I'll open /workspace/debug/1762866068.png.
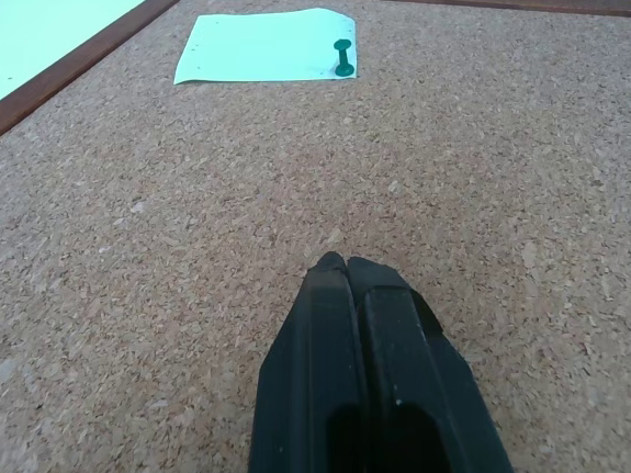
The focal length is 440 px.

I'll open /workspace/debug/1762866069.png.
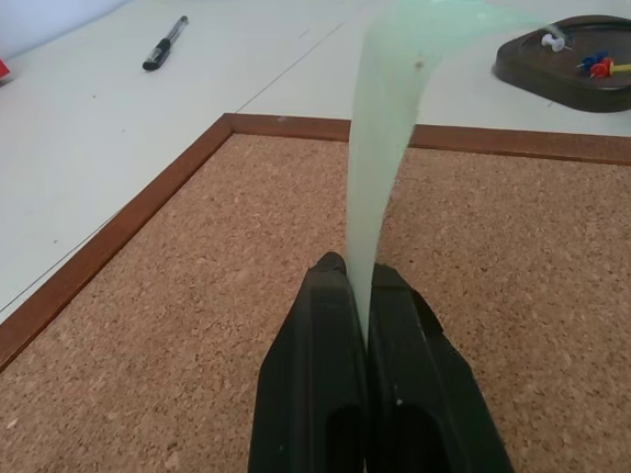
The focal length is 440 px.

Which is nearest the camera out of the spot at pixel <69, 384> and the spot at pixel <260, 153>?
Closer: the spot at pixel <69, 384>
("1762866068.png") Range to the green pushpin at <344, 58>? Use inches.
Its depth is about 7 inches.
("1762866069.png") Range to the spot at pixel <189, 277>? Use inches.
The spot at pixel <189, 277> sits about 7 inches away.
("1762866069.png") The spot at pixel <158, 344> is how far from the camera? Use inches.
6 inches from the camera.
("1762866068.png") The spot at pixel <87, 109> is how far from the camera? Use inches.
Depth: 7 inches.
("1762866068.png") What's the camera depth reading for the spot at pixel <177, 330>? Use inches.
Roughly 4 inches.
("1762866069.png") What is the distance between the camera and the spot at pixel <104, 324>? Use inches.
Depth: 6 inches.
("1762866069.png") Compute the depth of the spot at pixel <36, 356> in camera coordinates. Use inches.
I'd estimate 6 inches.
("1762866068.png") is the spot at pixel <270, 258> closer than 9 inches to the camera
yes
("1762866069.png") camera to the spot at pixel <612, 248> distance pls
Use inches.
The depth is 6 inches.
